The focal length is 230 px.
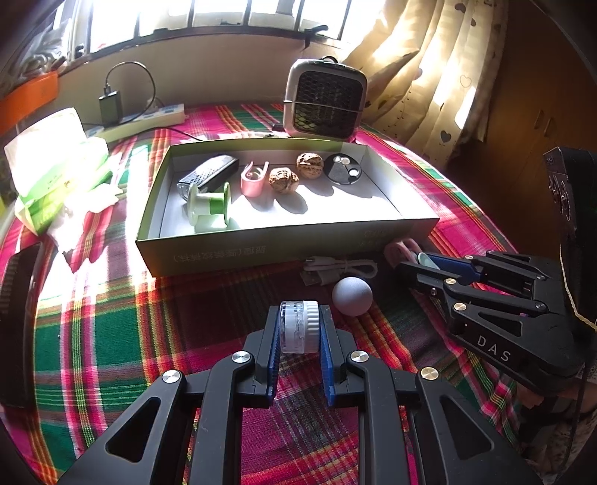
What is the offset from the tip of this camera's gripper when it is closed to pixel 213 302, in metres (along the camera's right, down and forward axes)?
(-0.053, -0.004, 0.005)

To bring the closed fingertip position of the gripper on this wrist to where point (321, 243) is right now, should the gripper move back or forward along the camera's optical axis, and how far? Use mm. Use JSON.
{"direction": "forward", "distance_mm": 25}

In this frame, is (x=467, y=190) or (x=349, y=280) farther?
(x=467, y=190)

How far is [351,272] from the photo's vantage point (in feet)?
0.54

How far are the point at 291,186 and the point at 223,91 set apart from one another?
0.47 m

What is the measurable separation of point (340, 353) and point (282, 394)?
53mm

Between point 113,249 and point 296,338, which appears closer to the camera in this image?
point 296,338

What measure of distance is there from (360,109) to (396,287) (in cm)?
27.0

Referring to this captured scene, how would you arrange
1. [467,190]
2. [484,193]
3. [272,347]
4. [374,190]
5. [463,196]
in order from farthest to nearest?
[467,190], [484,193], [463,196], [374,190], [272,347]

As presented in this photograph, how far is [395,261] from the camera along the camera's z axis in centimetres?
16.4

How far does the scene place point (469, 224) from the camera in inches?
10.38

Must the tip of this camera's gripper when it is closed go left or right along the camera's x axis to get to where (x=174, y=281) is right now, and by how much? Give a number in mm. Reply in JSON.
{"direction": "left", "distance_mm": 83}

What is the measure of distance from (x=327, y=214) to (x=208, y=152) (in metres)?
0.14

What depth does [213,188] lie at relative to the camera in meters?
0.19

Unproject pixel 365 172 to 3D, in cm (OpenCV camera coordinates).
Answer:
(8.8, -10.6, 27.9)

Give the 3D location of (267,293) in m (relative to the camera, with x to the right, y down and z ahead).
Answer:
(-0.020, 0.026, 0.147)

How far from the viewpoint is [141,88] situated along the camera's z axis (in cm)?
34.7

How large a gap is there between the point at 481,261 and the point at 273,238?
0.15 meters

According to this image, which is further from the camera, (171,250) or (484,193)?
(484,193)

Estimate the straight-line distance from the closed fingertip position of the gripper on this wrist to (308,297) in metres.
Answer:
0.02

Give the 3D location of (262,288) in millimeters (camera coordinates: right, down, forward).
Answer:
(-24, 22, 149)

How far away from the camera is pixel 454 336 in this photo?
0.09 metres

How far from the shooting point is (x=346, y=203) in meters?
0.23

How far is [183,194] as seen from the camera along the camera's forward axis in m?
0.18

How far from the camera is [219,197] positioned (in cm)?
15.8

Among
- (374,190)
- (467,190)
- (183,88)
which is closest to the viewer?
(374,190)

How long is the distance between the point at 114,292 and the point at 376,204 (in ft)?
0.83
